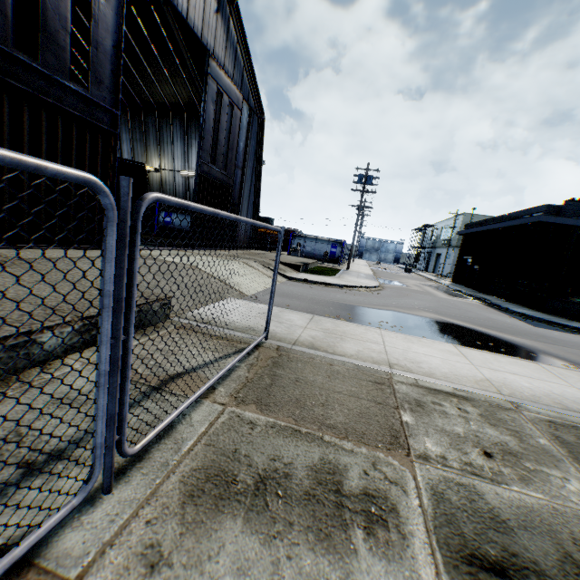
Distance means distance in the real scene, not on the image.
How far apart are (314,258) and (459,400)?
33.5 metres

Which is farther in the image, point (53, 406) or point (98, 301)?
point (98, 301)

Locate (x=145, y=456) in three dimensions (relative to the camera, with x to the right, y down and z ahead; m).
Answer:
(-1.24, 1.43, 2.50)

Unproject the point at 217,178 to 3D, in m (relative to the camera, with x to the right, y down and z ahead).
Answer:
(-4.63, -7.14, 18.66)

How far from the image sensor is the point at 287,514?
7.14 feet

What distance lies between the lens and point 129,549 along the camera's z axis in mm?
1783

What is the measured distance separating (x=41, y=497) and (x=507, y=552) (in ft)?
11.1

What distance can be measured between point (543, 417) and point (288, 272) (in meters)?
14.0

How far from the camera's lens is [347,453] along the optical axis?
9.60ft

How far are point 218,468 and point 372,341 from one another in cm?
500

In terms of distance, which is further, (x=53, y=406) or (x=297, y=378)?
(x=297, y=378)

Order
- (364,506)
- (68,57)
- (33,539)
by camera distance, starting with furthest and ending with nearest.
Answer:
(68,57) → (364,506) → (33,539)

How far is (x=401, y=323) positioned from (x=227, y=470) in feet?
28.1

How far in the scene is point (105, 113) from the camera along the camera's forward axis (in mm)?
10367

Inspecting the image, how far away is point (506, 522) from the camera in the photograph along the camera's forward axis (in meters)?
2.42

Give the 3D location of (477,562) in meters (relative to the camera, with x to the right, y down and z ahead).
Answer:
(1.32, 1.92, 2.05)

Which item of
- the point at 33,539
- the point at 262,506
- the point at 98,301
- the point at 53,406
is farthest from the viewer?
the point at 98,301

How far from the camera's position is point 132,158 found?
1088 inches

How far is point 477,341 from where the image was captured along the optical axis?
920 centimetres

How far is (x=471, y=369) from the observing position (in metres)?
5.95

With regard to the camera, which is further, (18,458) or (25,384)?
(25,384)

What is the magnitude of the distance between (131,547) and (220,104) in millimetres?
20424

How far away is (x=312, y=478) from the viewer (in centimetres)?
254
